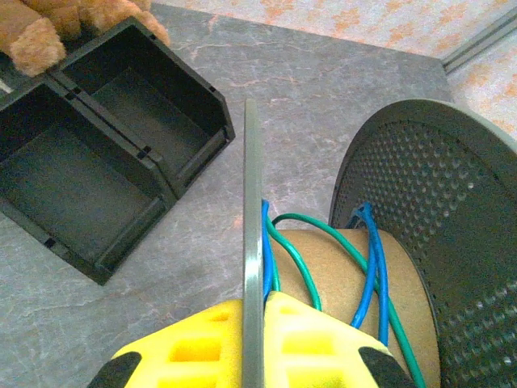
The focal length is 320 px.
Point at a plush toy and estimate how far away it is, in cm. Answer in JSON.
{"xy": [35, 26], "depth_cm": 29.6}
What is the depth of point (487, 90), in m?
0.707
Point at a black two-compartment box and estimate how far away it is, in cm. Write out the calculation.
Location: (108, 137)
Opposite edges: (21, 226), (174, 54)
Span in pixels = sqrt((174 - 21)^2 + (226 - 54)^2) = 230 px
Real span ≈ 23.9 cm
Distance from the camera = focal length * real span / span in pixels = 320 * 23.9 / 230 = 33.3 cm
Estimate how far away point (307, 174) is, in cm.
49.5
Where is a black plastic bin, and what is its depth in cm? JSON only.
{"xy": [79, 187], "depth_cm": 36.1}
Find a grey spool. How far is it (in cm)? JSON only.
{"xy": [433, 166], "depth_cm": 12.3}
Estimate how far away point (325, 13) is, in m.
0.558
